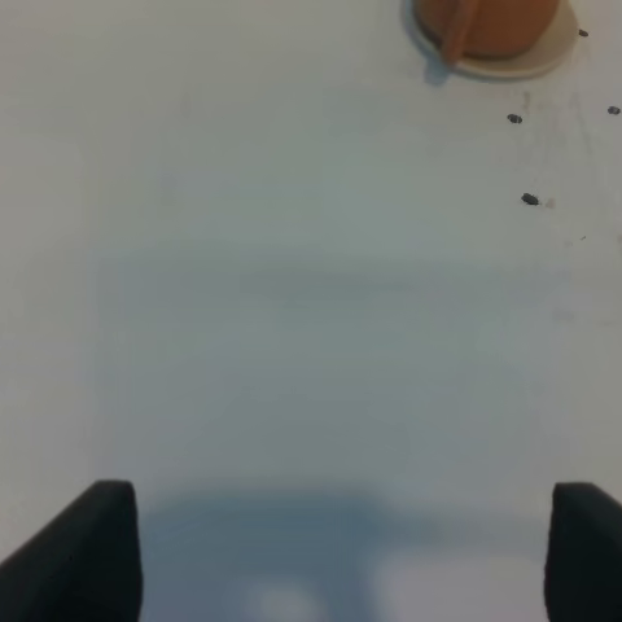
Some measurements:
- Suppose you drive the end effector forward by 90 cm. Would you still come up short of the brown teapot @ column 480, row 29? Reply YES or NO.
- NO.
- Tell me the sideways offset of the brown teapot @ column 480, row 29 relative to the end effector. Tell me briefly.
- 8.6 cm right to line up with the brown teapot @ column 480, row 29.
